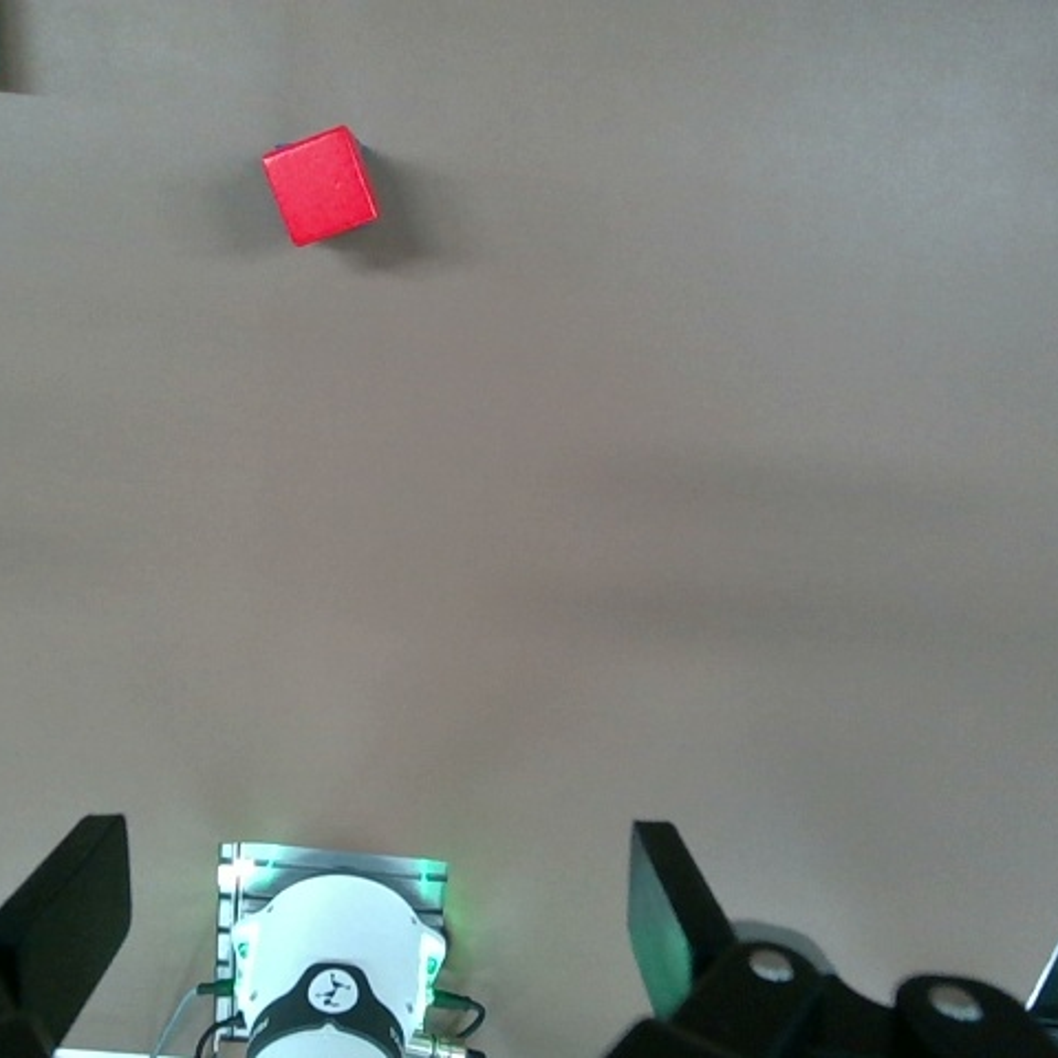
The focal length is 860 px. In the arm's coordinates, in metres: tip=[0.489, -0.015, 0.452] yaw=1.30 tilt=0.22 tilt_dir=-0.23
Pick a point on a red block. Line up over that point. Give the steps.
Red block: pixel (318, 177)
Spot straight below the gripper: (415, 405)
Offset right in the picture ≈ -0.049 m
Offset up in the picture ≈ 0.142 m
Picture right, in the arm's axes = (cos(yaw), sin(yaw)) = (cos(1.30), sin(1.30)) = (0.267, 0.964)
Picture up, in the arm's axes = (-sin(yaw), cos(yaw)) = (-0.964, 0.267)
Move = offset right * picture right + offset up * picture up = -0.049 * (0.267, 0.964) + 0.142 * (-0.964, 0.267) = (-0.150, -0.009) m
Target = tip + move = (0.489, -0.015) + (-0.150, -0.009) = (0.339, -0.024) m
Distance to move = sqrt((-0.150)^2 + (-0.009)^2) = 0.150 m
Lined up already (within 0.02 m)? 0.150 >= 0.02, so no
